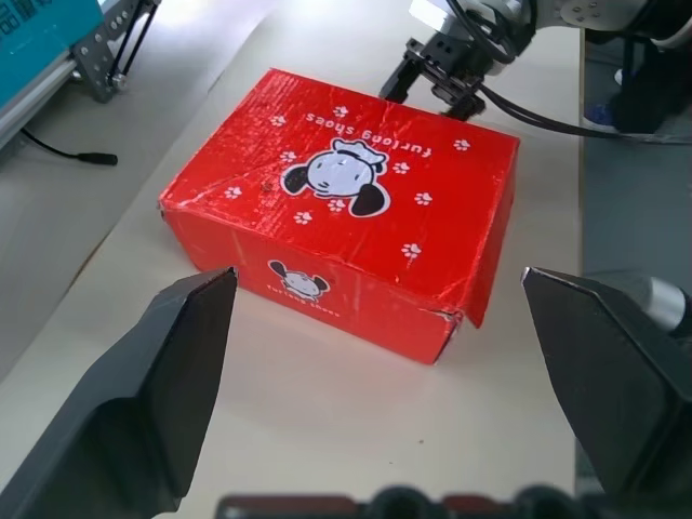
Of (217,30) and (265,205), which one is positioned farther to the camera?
(217,30)

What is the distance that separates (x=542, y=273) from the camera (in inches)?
3.72

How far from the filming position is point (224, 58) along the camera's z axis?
48.0 centimetres

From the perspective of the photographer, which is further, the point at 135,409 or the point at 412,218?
the point at 412,218

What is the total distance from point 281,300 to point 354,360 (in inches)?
2.75

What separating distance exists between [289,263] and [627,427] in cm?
22.0

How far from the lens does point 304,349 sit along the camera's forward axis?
0.307m

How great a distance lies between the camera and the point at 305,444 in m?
0.274

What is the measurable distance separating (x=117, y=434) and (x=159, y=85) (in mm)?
478

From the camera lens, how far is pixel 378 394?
291 mm

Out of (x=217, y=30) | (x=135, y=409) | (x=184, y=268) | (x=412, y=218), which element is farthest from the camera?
(x=217, y=30)

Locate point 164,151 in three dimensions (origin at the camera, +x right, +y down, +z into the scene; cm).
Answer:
(-17.3, -10.6, 40.7)

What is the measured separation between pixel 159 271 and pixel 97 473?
30.0 centimetres

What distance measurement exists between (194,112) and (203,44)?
120 millimetres

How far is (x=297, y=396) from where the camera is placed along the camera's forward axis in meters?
0.290

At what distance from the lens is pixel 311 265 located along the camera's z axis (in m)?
0.261

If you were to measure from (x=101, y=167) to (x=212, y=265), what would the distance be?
0.579ft

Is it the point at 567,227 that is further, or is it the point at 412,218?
the point at 567,227

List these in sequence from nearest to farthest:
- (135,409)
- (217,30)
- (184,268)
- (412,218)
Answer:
(135,409) < (412,218) < (184,268) < (217,30)

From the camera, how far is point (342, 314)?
29.3 centimetres

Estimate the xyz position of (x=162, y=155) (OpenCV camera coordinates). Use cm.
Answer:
(-17.4, -10.3, 40.4)

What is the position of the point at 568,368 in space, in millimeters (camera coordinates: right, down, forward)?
(45, 21, 84)

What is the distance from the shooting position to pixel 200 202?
0.274m
